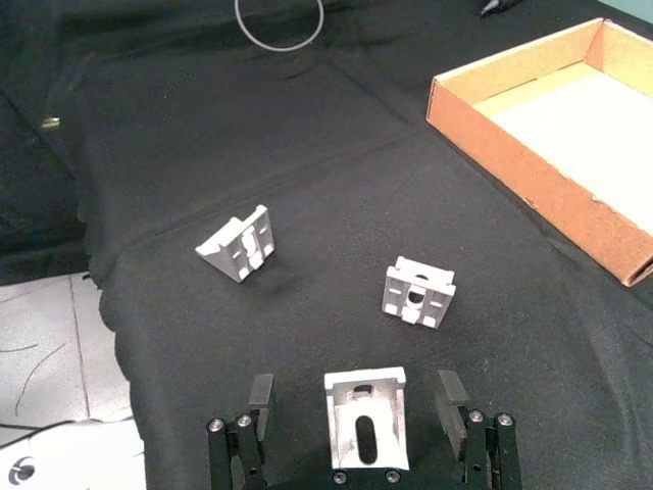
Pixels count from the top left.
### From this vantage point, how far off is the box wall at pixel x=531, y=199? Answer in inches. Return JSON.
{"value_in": 11.1}

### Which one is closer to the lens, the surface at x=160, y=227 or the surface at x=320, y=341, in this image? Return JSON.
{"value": "surface at x=320, y=341"}

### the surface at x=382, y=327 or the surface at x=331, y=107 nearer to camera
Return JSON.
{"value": "surface at x=382, y=327"}

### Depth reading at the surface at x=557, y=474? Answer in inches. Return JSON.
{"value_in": 7.3}

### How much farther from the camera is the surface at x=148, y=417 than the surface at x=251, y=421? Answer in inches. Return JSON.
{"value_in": 3.1}

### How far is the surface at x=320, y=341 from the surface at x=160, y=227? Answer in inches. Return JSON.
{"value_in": 5.7}

